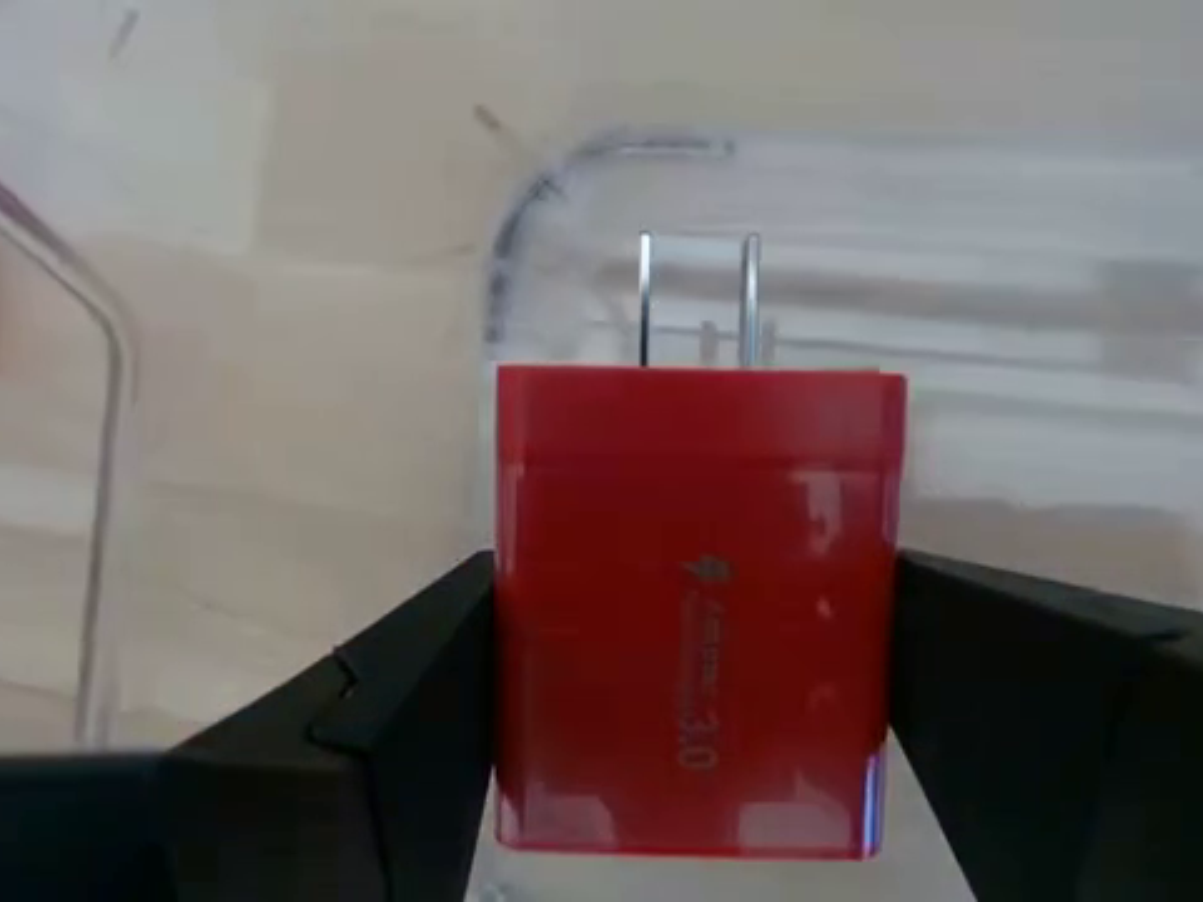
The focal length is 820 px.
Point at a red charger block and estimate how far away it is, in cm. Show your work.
Position in the image: (700, 479)
Opposite edges: (498, 609), (889, 616)
Size in the image = sqrt((889 - 498)^2 + (616 - 609)^2) = 391 px
Physical size: about 4.1 cm
Depth = focal length * physical size / size in the image = 820 * 4.1 / 391 = 8.6 cm
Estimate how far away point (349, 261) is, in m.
0.153
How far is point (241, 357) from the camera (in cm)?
15.8
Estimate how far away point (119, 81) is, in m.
0.162
